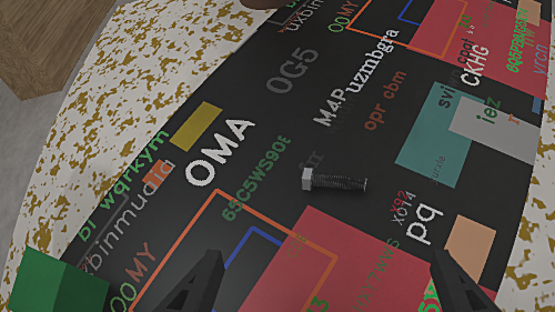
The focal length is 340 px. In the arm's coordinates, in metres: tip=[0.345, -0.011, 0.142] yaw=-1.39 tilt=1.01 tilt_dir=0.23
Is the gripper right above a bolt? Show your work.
Bolt: at (330, 181)
Spot straight below the gripper: (334, 288)
Gap right in the picture ≈ -0.002 m
Gap up in the picture ≈ 0.058 m
Picture right, in the arm's axes = (cos(yaw), sin(yaw)) = (cos(-1.39), sin(-1.39)) = (0.180, -0.984)
Picture up, in the arm's axes = (-sin(yaw), cos(yaw)) = (0.984, 0.180)
Move = gap right × picture right + gap up × picture up = -0.002 × (0.180, -0.984) + 0.058 × (0.984, 0.180) = (0.057, 0.012) m
Target = tip + move = (0.345, -0.011) + (0.057, 0.012) = (0.402, 0.001) m
Distance to move = √(0.057² + 0.012²) = 0.058 m
Lined up (within 0.02 m)? 0.058 ≥ 0.02, so no
